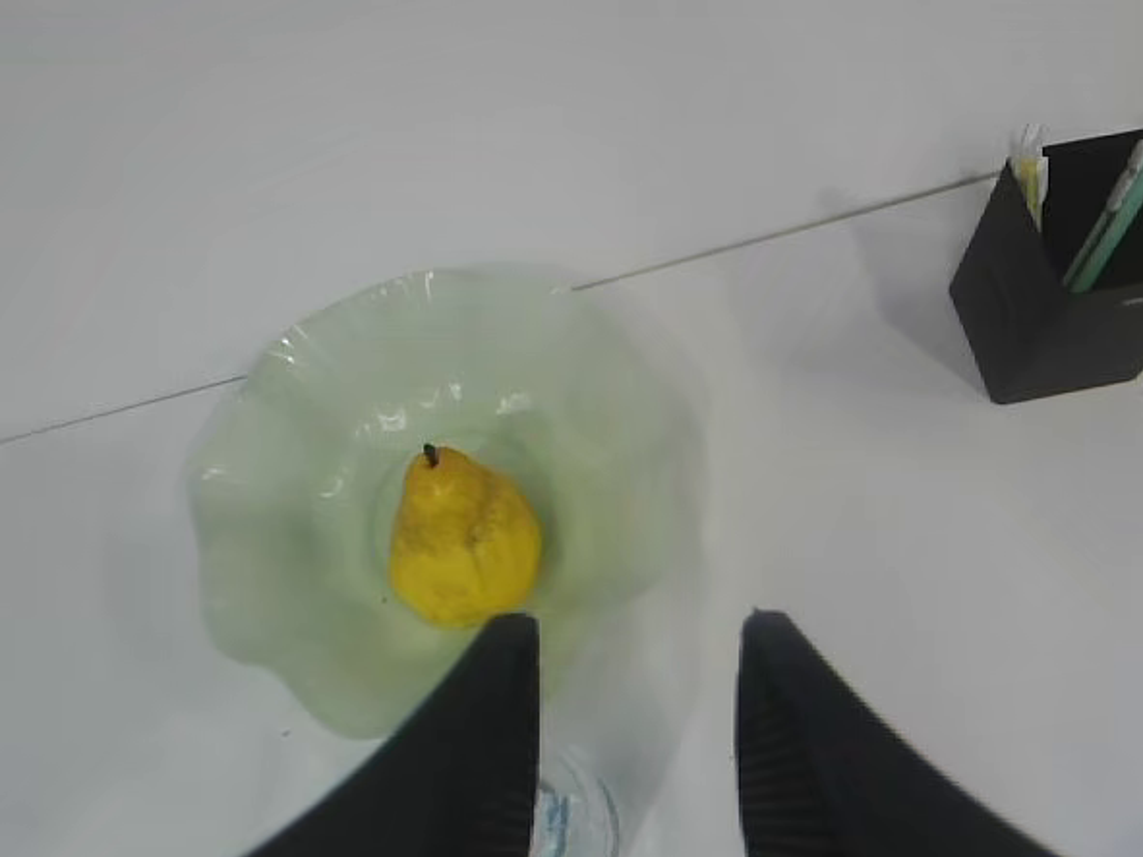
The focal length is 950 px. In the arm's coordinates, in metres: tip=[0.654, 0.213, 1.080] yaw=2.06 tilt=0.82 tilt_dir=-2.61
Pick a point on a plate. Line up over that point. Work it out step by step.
Plate: pixel (252, 563)
Going straight down, the gripper lands at: (659, 833)
Gap right in the picture ≈ -0.179 m
Gap up in the picture ≈ 0.106 m
Picture right, in the arm's axes = (cos(yaw), sin(yaw)) = (cos(2.06), sin(2.06)) = (-0.470, 0.883)
Picture up, in the arm's axes = (-sin(yaw), cos(yaw)) = (-0.883, -0.470)
Move = gap right * picture right + gap up * picture up = -0.179 * (-0.470, 0.883) + 0.106 * (-0.883, -0.470) = (-0.009, -0.208) m
Target = tip + move = (0.654, 0.213) + (-0.009, -0.208) = (0.645, 0.005) m
Length of the move = sqrt((-0.009)^2 + (-0.208)^2) = 0.208 m
Lined up to begin with (within 0.02 m)? 0.208 >= 0.02, so no
